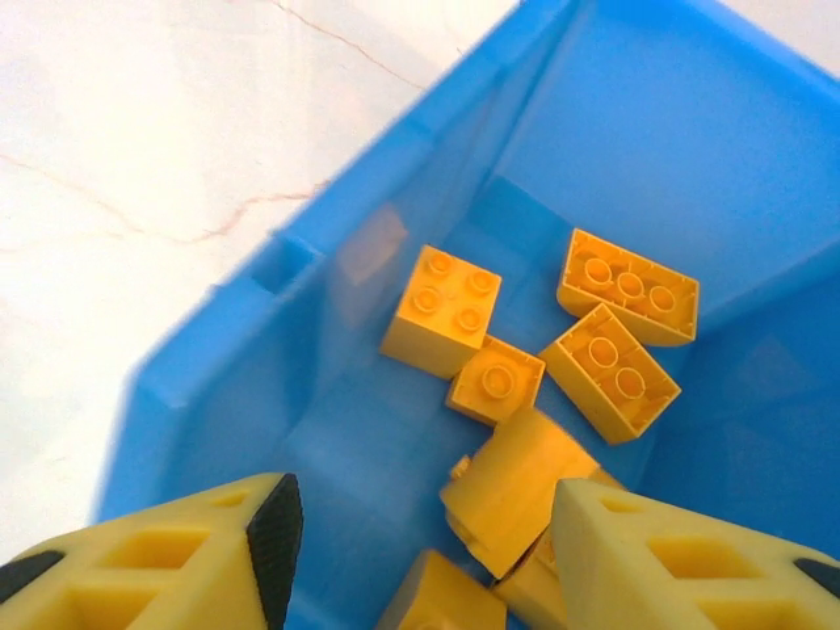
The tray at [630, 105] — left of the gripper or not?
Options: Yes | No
No
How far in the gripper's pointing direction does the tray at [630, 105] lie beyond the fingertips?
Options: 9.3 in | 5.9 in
5.9 in
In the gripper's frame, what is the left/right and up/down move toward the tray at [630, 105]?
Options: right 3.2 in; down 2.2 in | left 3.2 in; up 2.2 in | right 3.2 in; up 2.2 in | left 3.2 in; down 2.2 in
right 3.2 in; up 2.2 in
